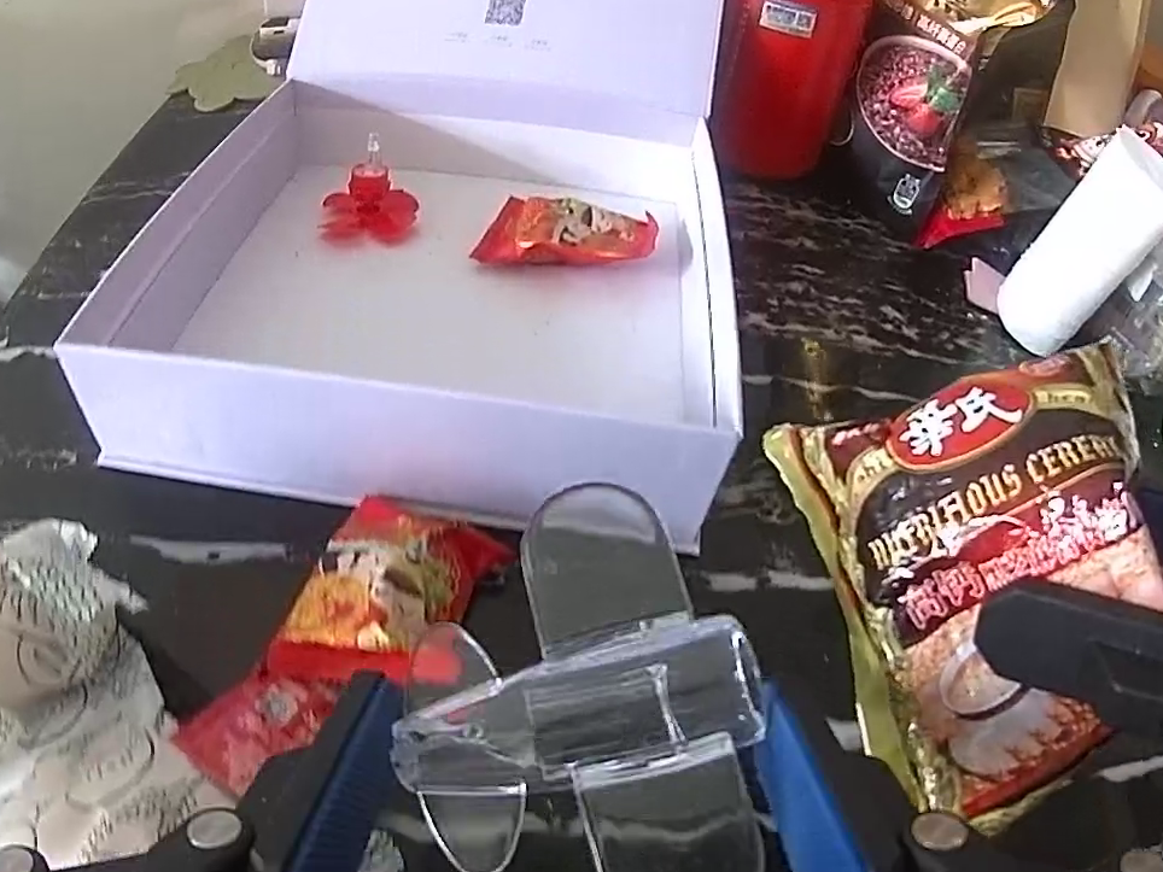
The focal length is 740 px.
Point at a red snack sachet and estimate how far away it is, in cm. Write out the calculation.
Position in the image: (567, 233)
Endpoints: (486, 230), (658, 230)
Span in the image = 658 - 486 = 172 px
True span ≈ 7.9 cm
Distance from the camera = focal length * true span / span in the image = 740 * 7.9 / 172 = 34.0 cm
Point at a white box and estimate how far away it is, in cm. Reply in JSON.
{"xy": [410, 426], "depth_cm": 21.2}
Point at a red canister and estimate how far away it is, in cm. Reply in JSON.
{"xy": [790, 52], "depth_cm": 35.1}
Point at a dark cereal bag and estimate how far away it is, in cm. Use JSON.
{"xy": [965, 16], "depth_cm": 32.1}
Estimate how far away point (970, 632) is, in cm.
10.7
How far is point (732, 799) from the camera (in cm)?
11.9
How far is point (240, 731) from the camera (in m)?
0.165
